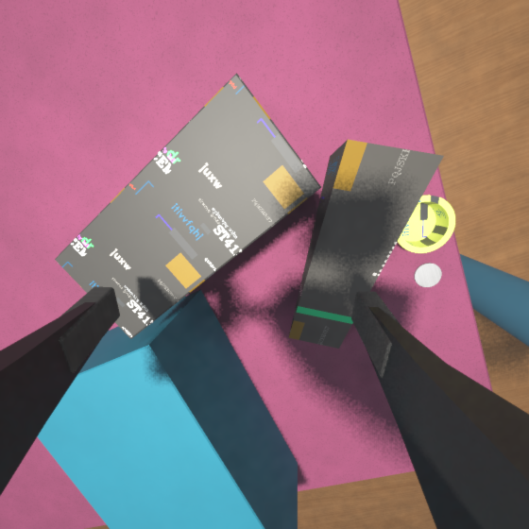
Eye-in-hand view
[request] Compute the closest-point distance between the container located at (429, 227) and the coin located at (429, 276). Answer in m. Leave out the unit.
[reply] 0.016
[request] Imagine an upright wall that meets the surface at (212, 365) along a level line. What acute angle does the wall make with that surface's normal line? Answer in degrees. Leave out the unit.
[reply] 90
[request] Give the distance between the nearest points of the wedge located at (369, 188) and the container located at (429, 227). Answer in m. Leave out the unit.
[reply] 0.006
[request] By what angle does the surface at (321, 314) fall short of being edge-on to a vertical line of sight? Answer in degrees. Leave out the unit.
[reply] 65
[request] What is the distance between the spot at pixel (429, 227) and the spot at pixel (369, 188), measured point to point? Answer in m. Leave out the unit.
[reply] 0.086
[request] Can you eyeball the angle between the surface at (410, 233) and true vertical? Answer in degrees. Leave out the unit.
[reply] 90
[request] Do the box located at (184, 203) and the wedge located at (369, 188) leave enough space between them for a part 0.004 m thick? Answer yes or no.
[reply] yes
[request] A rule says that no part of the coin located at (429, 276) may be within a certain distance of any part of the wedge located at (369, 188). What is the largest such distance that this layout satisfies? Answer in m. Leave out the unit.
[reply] 0.039
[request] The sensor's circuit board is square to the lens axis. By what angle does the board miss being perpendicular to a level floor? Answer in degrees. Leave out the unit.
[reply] 73
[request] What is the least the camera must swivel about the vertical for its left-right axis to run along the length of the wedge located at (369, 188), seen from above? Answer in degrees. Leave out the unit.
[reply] 80
